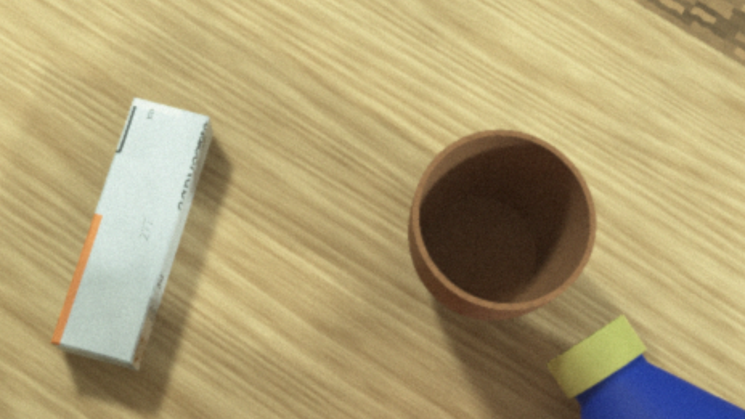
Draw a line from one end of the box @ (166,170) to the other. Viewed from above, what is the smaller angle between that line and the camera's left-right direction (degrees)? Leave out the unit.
76
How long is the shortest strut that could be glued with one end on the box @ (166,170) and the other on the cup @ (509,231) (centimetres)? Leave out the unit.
7.7
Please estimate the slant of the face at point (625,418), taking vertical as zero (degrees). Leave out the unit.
50
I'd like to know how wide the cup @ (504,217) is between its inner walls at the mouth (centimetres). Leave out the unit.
5.4
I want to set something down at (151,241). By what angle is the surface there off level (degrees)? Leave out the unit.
0
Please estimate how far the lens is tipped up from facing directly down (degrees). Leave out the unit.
15
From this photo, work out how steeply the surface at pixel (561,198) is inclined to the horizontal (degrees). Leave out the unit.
86
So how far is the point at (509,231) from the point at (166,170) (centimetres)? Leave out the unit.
12.3
